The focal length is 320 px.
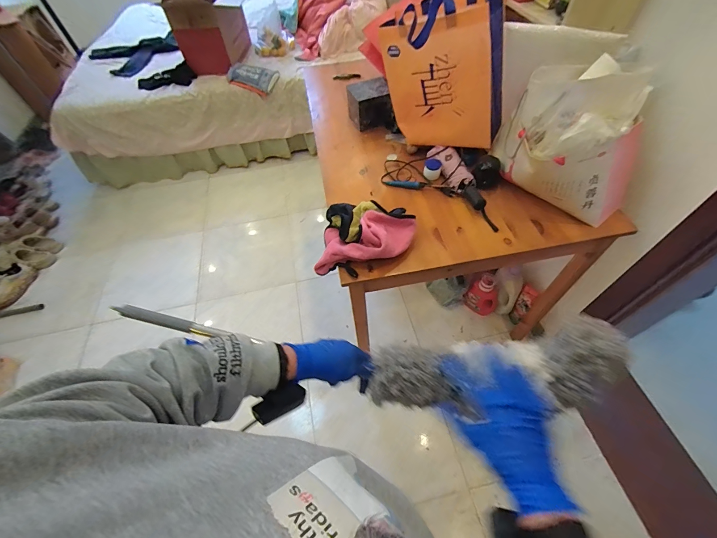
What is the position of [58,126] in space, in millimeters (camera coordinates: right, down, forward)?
(-1399, -665, 1477)

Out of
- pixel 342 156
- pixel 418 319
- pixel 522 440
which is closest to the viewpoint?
pixel 522 440

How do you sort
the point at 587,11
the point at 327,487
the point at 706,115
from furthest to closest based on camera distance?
the point at 587,11
the point at 706,115
the point at 327,487

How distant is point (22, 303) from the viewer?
5.190ft

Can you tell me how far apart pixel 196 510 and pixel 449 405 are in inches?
14.84

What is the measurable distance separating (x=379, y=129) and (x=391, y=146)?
104mm

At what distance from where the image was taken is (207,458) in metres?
0.220

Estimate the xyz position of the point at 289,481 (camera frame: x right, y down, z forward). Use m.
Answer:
(-0.049, 0.150, 0.223)

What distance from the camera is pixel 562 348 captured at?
1.537ft

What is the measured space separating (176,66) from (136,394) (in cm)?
219.8

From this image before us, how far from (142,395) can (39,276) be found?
1.923 m

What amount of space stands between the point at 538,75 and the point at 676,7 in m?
0.305

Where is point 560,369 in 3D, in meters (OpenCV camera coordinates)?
(0.289, 0.143, 0.452)

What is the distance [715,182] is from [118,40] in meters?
2.936

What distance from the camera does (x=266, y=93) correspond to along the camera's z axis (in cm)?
183.1

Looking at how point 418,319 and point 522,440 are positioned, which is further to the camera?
point 418,319

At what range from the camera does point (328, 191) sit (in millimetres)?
909

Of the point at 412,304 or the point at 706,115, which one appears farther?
the point at 412,304

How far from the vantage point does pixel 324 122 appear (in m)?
1.127

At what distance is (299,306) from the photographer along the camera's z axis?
1479 mm

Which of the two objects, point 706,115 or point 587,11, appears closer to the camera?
point 706,115

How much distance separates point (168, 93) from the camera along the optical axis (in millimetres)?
1796

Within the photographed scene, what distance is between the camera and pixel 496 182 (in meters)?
0.874
